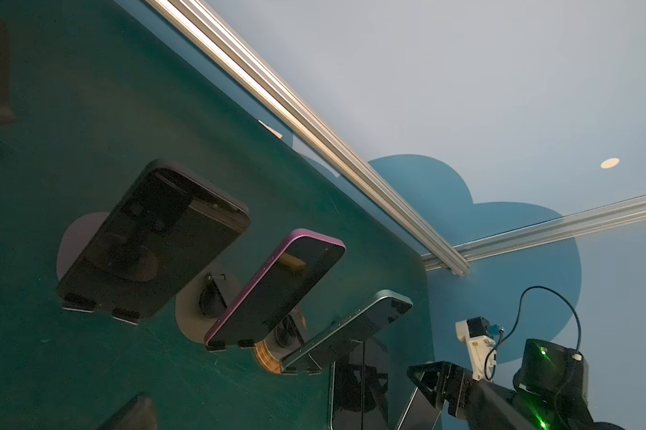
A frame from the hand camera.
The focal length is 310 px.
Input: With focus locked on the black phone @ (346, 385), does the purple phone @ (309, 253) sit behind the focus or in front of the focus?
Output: in front of the focus
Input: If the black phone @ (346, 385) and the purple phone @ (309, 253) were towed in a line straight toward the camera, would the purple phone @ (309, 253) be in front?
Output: yes
